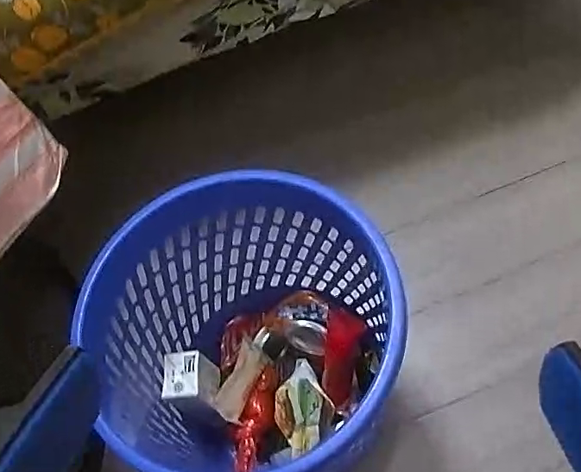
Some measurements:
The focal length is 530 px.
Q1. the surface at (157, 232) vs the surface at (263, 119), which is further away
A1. surface at (263, 119)

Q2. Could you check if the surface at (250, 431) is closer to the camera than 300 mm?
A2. no

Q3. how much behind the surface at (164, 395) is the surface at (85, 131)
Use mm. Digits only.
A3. 405

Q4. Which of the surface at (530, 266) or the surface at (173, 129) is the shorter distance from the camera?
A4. surface at (530, 266)

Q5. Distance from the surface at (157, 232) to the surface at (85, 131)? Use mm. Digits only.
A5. 538

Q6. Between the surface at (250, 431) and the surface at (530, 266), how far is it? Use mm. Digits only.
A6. 383

